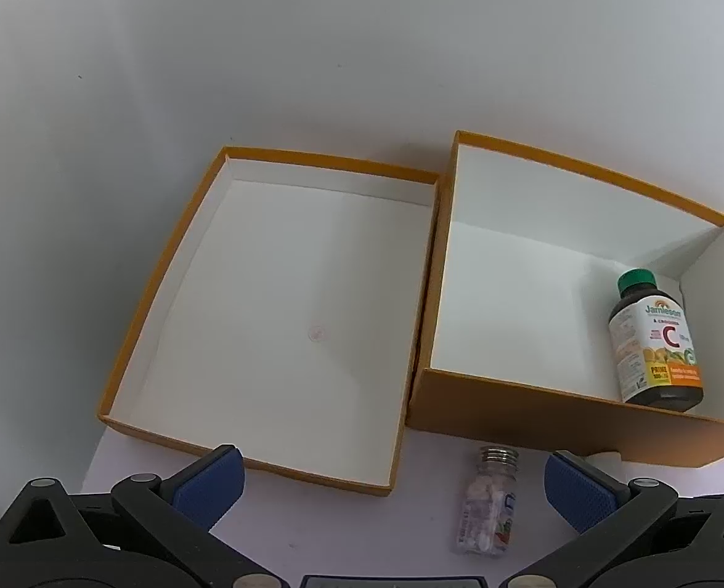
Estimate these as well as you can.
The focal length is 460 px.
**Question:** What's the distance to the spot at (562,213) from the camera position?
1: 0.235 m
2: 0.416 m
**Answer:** 2: 0.416 m

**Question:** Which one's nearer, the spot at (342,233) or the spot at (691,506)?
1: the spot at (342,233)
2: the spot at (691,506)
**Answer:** 2: the spot at (691,506)

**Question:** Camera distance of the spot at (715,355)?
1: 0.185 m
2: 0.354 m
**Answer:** 2: 0.354 m

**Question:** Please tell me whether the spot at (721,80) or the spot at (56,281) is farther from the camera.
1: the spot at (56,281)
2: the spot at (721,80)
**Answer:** 1: the spot at (56,281)

